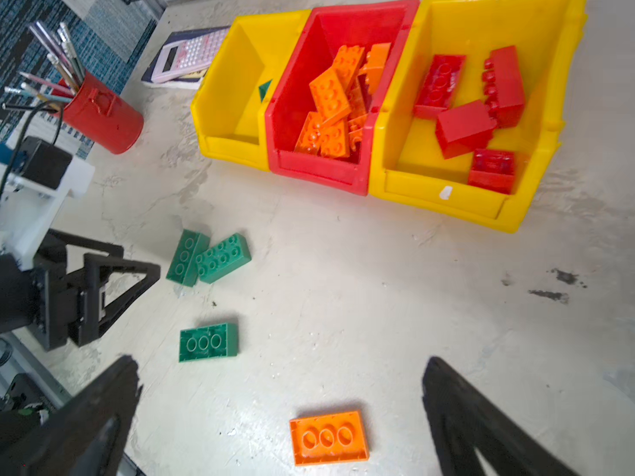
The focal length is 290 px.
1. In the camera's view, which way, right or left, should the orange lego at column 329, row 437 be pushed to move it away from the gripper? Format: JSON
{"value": "right"}
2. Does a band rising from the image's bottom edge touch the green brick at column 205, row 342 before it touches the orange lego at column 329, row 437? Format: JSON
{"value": "no"}
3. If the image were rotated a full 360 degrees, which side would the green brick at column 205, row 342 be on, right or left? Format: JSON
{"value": "left"}
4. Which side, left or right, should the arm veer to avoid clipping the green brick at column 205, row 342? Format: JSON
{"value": "right"}
